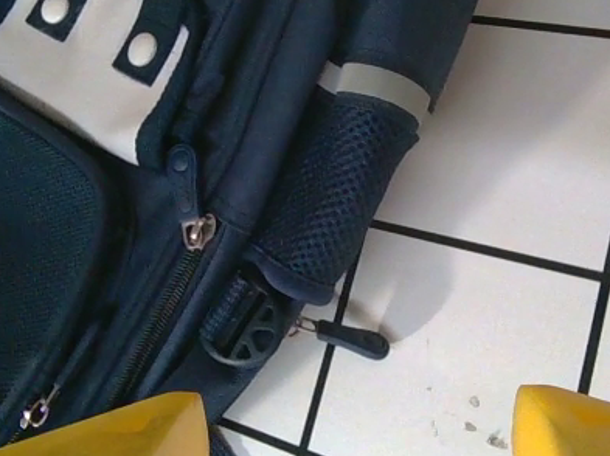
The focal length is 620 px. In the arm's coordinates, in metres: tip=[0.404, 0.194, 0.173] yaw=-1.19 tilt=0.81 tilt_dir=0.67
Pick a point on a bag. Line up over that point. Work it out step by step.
Bag: at (151, 45)
Going straight down, the gripper lands at: (470, 399)
Gap right in the image ≈ -0.105 m
Gap up in the image ≈ 0.135 m
Image right, in the arm's axes = (cos(yaw), sin(yaw)) = (cos(-1.19), sin(-1.19)) = (0.372, -0.928)
Image up, in the arm's axes = (-sin(yaw), cos(yaw)) = (0.928, 0.372)
Move = gap right · image right + gap up · image up = -0.105 · (0.372, -0.928) + 0.135 · (0.928, 0.372) = (0.086, 0.148) m
New position = tip + move = (0.404, 0.194) + (0.086, 0.148) = (0.490, 0.342) m
Distance to move = √(0.086² + 0.148²) = 0.171 m
Already lined up (within 0.02 m)? 0.171 ≥ 0.02, so no
